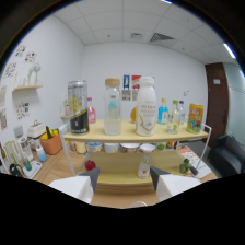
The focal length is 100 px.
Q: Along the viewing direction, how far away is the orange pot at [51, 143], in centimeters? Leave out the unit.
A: 57.9
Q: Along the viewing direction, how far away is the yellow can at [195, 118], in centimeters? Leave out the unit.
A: 23.3
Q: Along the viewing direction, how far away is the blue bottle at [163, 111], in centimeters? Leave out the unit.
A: 33.1
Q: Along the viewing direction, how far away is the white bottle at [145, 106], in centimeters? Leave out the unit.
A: 22.0
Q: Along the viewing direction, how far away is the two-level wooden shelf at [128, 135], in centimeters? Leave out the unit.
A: 25.1
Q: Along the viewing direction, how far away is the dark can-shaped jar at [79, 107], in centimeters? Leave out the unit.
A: 22.0
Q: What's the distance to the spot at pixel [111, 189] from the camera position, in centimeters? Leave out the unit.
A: 39.2
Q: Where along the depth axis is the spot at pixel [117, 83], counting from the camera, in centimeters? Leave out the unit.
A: 21.9
